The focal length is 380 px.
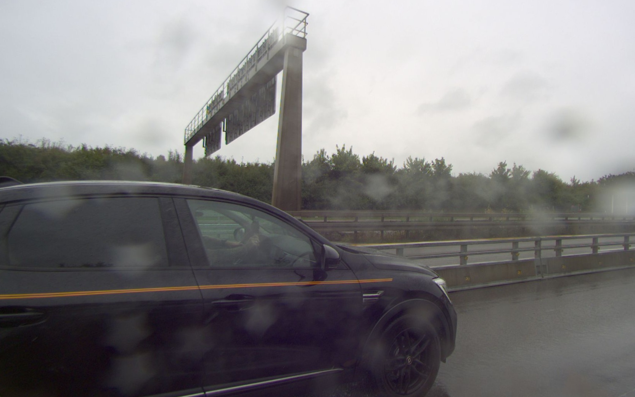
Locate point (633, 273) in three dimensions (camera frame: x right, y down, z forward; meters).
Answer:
(8.05, 1.83, 9.26)

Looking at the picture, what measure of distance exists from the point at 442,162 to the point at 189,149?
111ft

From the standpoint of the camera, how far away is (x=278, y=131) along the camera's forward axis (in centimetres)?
1425

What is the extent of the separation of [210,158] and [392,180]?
2293cm

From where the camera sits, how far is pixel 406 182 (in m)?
50.4

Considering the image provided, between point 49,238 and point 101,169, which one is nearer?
point 49,238

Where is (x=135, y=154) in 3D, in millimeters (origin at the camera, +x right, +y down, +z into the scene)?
(-16851, -3967, 35505)

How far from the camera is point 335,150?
150 feet

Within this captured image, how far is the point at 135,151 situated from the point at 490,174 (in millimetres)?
51042

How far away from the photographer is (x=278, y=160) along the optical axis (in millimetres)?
14162

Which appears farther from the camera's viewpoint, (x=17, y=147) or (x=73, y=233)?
(x=17, y=147)

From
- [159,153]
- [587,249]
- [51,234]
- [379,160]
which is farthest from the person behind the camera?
[379,160]

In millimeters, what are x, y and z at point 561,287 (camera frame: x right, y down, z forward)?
(5268, 1839, 7918)

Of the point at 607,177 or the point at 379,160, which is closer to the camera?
the point at 379,160

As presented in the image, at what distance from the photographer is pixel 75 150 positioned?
34.8 meters

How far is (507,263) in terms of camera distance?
7349 millimetres

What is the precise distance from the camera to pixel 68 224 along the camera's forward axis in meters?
2.72

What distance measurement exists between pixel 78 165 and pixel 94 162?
1257 millimetres

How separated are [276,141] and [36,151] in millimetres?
28931

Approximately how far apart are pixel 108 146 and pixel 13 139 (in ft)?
24.9

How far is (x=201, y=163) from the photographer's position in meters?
37.0

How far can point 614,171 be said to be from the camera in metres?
77.5

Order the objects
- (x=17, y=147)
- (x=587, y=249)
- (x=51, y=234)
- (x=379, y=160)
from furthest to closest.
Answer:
(x=379, y=160) > (x=17, y=147) > (x=587, y=249) > (x=51, y=234)
